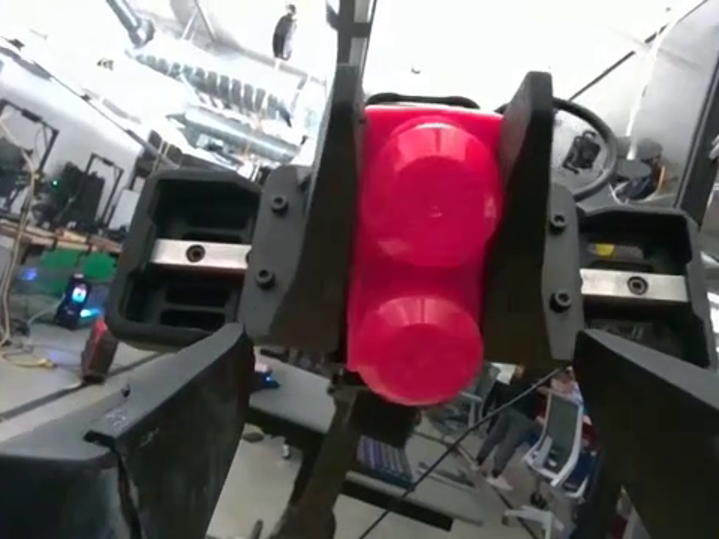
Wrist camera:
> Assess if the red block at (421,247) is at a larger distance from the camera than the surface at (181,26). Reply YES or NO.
NO
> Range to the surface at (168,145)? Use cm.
520.7 centimetres
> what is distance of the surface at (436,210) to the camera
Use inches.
3.7 inches
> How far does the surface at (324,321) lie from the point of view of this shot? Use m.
0.118 metres
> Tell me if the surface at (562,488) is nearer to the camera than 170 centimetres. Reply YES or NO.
NO
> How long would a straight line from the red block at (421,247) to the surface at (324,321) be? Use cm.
3.5 centimetres
